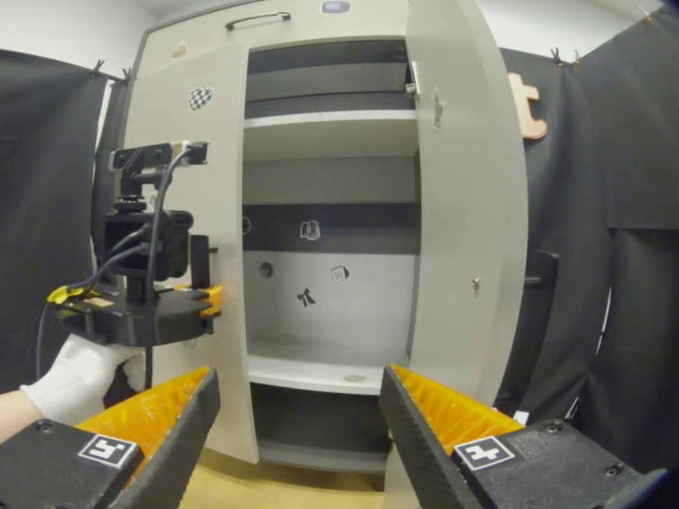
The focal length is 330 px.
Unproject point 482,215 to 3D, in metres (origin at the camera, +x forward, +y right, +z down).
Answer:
(0.181, 0.089, -0.026)

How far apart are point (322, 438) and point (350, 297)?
1.270 feet

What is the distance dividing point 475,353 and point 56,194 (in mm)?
1277

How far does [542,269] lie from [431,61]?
245mm

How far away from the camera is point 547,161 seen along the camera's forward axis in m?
0.850

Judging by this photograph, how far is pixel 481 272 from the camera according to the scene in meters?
0.184

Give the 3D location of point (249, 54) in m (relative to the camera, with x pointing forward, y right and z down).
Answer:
(0.422, -0.138, -0.384)

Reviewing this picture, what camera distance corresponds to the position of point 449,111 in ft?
0.765

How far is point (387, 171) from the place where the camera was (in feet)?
2.265

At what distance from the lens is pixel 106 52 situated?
86.4 cm

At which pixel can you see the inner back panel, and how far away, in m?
[308,297], 0.778 m

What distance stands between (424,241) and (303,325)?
0.488 m

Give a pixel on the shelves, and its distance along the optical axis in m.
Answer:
[328, 122], 0.422 m

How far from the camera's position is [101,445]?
58 mm

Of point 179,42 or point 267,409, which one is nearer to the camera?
point 179,42

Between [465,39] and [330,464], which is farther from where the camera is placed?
[330,464]

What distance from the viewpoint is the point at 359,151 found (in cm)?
61.4

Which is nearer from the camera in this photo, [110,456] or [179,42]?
[110,456]

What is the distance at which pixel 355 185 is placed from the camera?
706mm

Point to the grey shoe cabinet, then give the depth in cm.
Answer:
(296, 20), 39.3 cm
